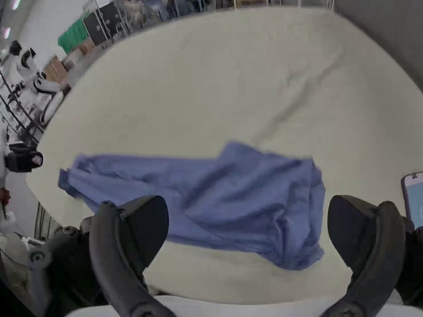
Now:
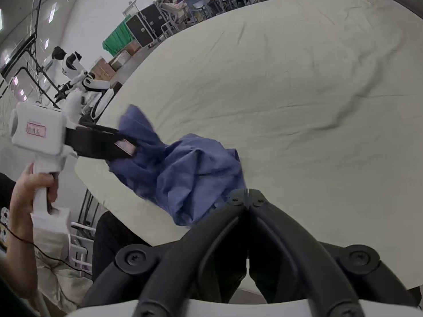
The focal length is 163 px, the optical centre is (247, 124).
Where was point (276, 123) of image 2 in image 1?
[197, 144]
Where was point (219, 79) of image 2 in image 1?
[154, 95]
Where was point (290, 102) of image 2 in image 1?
[213, 122]
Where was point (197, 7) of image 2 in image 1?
[154, 10]
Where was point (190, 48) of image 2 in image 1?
[136, 57]
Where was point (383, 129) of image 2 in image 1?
[300, 150]
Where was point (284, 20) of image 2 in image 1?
[227, 35]
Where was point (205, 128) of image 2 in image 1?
[137, 145]
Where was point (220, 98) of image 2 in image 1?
[153, 115]
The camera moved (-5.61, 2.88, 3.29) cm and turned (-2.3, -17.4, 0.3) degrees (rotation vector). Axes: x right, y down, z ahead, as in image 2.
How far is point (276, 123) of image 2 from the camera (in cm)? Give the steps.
In image 1: (197, 144)
Lens distortion: small
With the camera's turn undone = (197, 144) rotated by (2.3, 17.4, -0.3) degrees = (248, 137)
Disparity in x = 248 - 276 = -28 px
Pixels from centre = 248 - 247 = 1 px
Depth = (focal length · move right - pixels from centre · move ahead) / disparity = (163 · (-5.61) - 1 · 3.29) / (-28) = (-914.43 - 3.29) / (-28) = -917.72 / (-28) = 32.8 cm
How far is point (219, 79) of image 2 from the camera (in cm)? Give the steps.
In image 1: (154, 95)
Lens distortion: too large to triangulate
Estimated depth ≈ 49.0 cm
